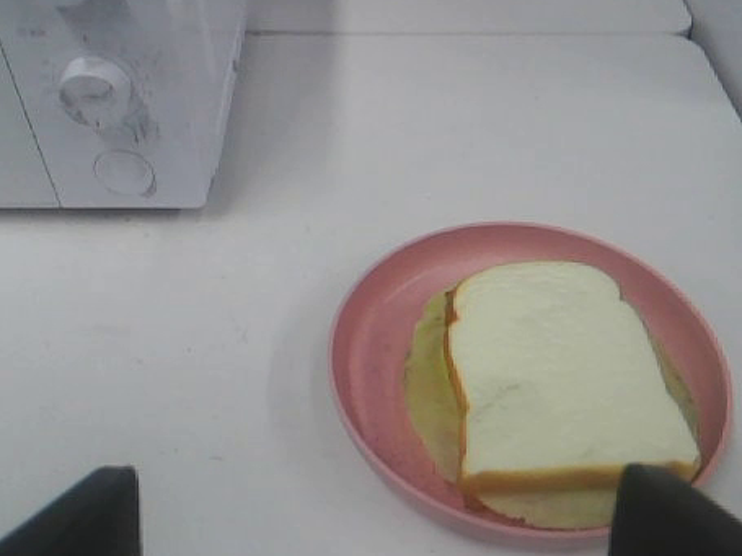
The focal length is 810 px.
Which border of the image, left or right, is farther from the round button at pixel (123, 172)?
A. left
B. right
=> B.
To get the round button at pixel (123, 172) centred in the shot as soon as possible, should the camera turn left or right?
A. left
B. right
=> A.
